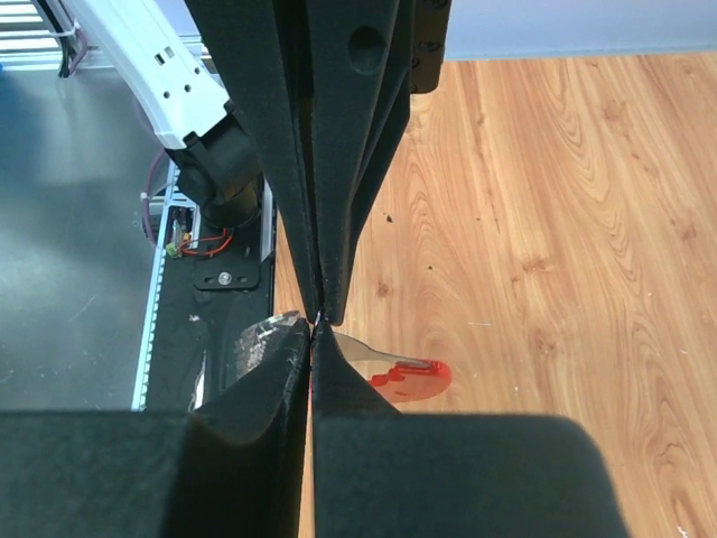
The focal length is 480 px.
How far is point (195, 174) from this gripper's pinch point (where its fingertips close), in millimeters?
320

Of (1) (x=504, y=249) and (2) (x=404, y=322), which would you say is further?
(1) (x=504, y=249)

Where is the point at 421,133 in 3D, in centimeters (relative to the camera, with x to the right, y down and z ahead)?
(7.9, -17.1, 61.4)

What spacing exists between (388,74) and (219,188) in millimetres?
336

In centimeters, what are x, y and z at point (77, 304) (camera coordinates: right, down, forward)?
(-29.9, 3.8, 49.5)

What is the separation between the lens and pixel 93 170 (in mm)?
575

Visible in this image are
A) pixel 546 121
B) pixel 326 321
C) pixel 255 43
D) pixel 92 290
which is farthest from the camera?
pixel 546 121

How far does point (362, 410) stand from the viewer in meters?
0.079

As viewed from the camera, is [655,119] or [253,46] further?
[655,119]

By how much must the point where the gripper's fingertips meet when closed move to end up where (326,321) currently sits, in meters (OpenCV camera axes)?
(0.005, -0.004, -0.009)

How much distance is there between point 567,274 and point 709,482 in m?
0.221

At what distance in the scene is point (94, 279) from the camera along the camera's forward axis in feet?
1.670

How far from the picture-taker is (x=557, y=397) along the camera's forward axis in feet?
1.540

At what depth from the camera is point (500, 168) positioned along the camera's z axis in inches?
23.30

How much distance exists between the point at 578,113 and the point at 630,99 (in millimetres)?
78

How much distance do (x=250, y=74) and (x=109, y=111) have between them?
24.57 inches

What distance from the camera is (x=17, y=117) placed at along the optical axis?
2.006 ft

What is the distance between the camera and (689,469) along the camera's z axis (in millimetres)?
444

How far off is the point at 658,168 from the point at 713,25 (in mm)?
307

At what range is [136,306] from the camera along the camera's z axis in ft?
1.627

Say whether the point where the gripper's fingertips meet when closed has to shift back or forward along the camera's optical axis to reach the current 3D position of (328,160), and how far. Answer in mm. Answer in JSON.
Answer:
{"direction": "back", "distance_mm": 33}

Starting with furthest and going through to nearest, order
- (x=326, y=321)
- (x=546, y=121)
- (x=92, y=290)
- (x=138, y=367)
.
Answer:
(x=546, y=121), (x=92, y=290), (x=138, y=367), (x=326, y=321)

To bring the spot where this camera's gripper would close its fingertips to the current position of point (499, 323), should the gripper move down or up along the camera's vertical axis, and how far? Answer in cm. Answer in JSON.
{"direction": "down", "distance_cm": 3.7}

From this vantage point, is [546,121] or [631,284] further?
[546,121]

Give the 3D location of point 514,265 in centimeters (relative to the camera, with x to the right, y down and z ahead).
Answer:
(16.9, -0.4, 53.3)

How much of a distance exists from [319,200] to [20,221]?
22.48 inches

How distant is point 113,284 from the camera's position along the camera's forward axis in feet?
1.663
